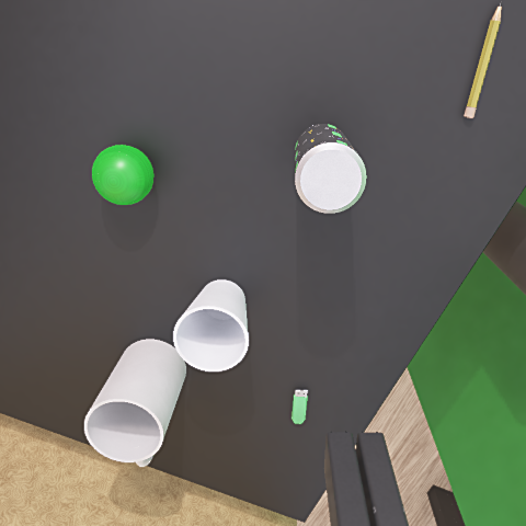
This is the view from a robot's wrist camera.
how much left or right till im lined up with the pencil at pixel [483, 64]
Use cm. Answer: right by 17
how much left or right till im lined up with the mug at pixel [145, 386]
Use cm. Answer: left by 15
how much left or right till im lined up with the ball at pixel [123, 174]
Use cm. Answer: left by 16
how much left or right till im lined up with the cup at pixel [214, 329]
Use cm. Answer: left by 9
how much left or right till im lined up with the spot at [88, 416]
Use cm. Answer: left by 20
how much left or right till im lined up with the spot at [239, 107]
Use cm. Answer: left by 6
